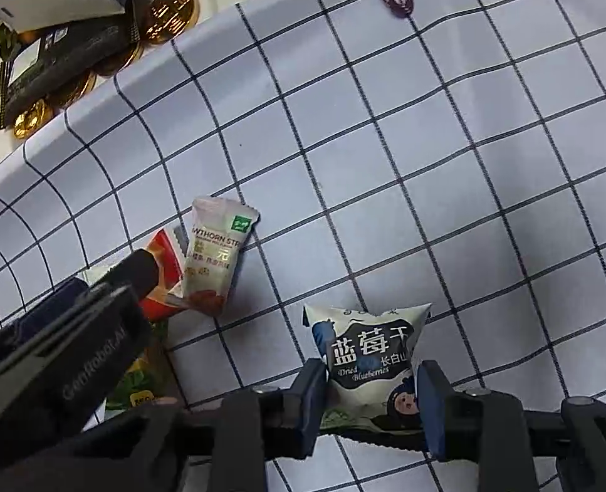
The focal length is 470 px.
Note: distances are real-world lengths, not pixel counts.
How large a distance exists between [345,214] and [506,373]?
0.369 ft

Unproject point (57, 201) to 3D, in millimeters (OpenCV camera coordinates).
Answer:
(-167, -30, 285)

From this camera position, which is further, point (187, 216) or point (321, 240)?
point (187, 216)

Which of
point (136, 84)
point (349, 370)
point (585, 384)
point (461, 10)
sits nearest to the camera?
point (349, 370)

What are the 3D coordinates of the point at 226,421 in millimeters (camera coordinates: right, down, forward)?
(-15, 32, 82)

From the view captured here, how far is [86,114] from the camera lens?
0.249 metres

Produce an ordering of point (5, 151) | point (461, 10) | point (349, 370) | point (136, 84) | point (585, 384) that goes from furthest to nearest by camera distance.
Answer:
point (5, 151)
point (136, 84)
point (461, 10)
point (585, 384)
point (349, 370)

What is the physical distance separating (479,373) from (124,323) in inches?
6.44

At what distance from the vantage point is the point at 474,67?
21.2 centimetres

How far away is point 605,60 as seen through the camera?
193 millimetres

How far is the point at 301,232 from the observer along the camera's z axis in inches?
9.48

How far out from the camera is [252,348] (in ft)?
0.811

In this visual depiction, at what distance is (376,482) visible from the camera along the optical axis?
22.4 centimetres

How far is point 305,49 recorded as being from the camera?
0.792ft

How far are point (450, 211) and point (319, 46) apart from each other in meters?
0.115

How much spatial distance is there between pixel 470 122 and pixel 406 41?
0.058 m

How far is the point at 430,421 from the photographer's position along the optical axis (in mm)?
102

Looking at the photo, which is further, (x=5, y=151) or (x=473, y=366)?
(x=5, y=151)

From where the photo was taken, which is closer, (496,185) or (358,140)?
(496,185)

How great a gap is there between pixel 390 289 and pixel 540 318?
0.248 ft

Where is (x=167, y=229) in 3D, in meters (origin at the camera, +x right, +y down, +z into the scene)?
(-0.079, -0.010, 0.263)

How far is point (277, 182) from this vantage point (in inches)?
9.68

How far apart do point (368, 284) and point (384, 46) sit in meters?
0.126
